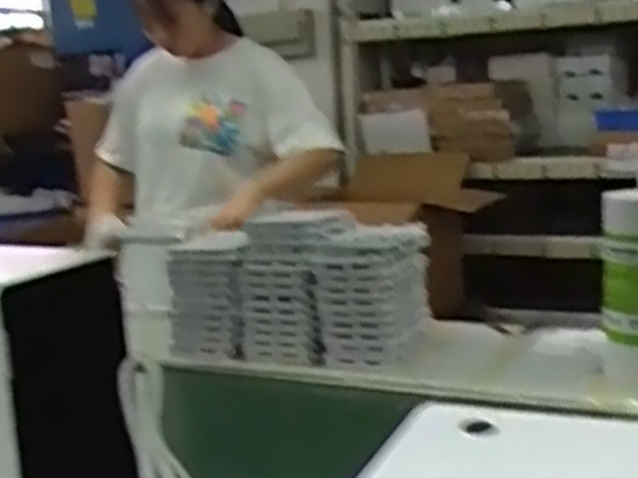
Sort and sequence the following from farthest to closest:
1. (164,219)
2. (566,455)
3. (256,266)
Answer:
(164,219) > (256,266) > (566,455)

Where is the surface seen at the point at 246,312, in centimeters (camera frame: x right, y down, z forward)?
(-12.2, 12.3, 153.7)

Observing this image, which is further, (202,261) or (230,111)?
(230,111)

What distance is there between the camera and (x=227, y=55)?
6.803ft

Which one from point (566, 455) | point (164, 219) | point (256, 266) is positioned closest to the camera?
point (566, 455)

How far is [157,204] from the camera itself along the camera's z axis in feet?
6.987

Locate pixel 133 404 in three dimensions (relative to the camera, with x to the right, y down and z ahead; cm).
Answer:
(-14.8, 13.2, 72.8)

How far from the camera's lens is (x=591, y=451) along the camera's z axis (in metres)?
0.271

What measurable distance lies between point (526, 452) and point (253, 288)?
126.2 cm

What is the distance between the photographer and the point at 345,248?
1.505 meters

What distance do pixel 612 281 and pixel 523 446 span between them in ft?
3.478

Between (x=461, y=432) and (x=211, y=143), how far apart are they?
6.107 ft

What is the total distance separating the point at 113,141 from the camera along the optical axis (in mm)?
2269

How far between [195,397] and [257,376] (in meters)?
0.112

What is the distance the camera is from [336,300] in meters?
1.483

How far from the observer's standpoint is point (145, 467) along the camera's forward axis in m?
0.725

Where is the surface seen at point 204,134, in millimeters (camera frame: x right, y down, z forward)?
(-256, -233, 2080)

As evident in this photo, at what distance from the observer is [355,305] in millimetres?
1454

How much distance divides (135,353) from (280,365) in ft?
2.582

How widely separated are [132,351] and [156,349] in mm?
891

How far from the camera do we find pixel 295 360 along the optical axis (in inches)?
59.98

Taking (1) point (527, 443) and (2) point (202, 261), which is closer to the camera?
(1) point (527, 443)
